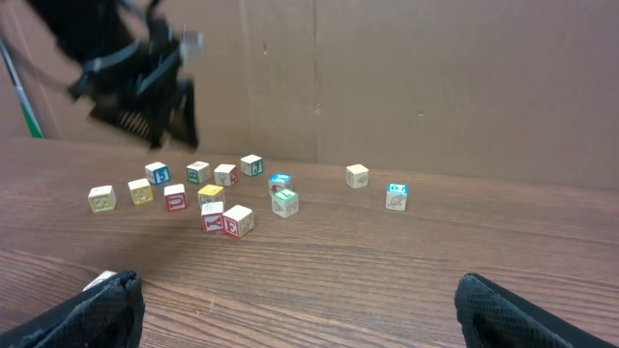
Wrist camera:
**Question:** Which direction, right or left, takes the gripper closer to the yellow cube located at (x=211, y=194)?
(A) left
(B) right
**Answer:** A

**Question:** left or right: which way should the red-marked white cube located at (x=175, y=194) move to be centred horizontally in the shot?
(A) right
(B) left
**Answer:** A

